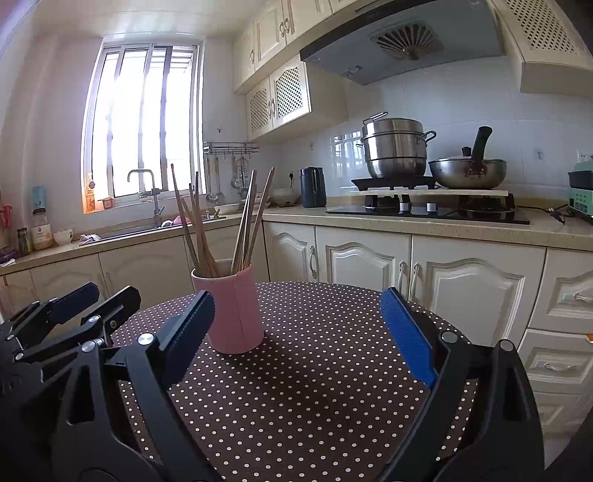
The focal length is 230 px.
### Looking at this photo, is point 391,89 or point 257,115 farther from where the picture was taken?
point 257,115

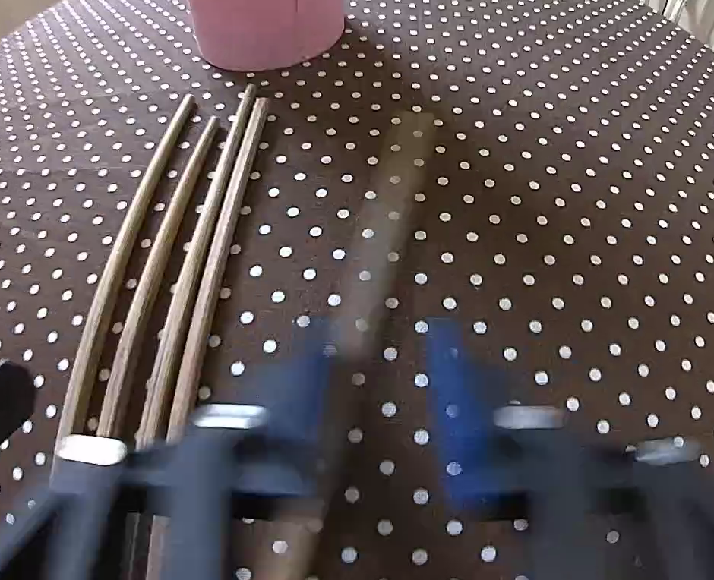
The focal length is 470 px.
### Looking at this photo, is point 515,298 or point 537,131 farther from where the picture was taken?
point 537,131

